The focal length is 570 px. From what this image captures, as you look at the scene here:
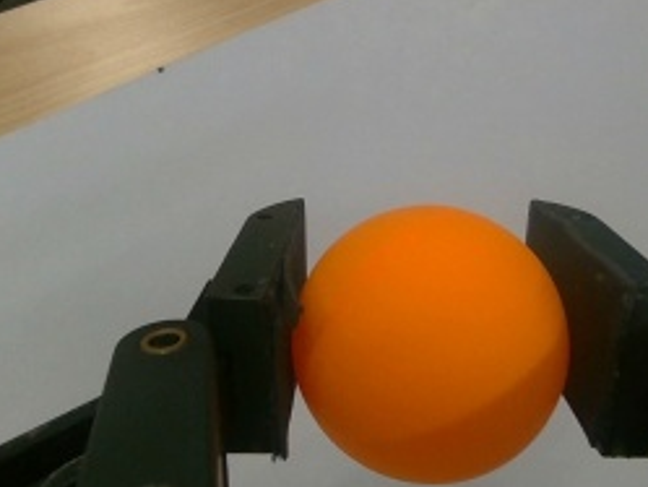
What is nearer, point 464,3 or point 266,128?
point 266,128

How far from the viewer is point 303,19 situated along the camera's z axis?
0.28m

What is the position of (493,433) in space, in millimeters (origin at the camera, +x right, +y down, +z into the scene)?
(24, 27, 79)

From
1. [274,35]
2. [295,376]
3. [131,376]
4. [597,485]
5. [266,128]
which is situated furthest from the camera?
[274,35]

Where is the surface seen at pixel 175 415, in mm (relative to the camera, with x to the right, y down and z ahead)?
(-16, 18, 62)

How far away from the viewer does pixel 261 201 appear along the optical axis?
0.22m

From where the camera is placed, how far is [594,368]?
8.0 centimetres

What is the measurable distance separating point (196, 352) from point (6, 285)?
161 millimetres

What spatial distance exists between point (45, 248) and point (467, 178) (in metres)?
0.16

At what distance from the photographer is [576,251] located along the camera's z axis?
8.6cm

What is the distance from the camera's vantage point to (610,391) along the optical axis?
76 mm

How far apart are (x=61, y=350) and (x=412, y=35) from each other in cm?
20.6

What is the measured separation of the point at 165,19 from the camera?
1.003ft

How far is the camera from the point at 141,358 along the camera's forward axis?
2.81 inches

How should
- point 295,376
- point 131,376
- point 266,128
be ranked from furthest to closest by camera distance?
point 266,128
point 295,376
point 131,376

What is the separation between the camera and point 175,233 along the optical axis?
8.45 inches

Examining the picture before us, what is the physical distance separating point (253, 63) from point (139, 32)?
81 mm

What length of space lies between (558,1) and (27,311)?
0.29 meters

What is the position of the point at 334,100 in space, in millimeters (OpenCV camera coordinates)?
(5, -63, 251)

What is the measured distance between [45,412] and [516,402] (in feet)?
0.51

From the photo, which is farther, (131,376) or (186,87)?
(186,87)

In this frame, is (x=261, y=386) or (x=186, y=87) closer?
(x=261, y=386)

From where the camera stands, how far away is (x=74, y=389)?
0.607 ft
